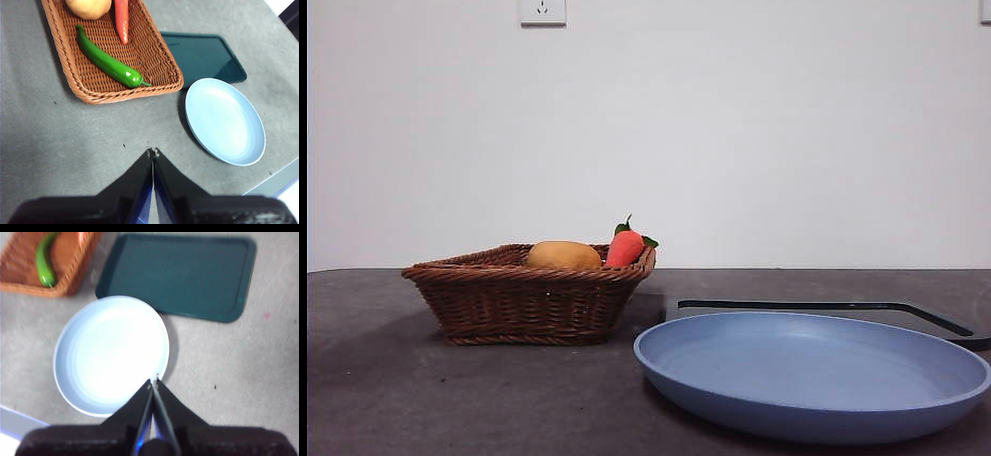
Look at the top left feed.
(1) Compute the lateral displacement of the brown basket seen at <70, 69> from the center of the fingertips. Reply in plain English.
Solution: Should be 11.2 cm to the left.
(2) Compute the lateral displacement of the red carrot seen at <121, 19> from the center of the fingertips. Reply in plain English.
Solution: Should be 6.0 cm to the left.
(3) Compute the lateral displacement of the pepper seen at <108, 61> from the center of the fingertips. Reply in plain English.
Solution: Should be 7.3 cm to the left.
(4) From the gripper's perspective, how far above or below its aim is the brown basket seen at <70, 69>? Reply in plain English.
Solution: It's 2.5 cm up.
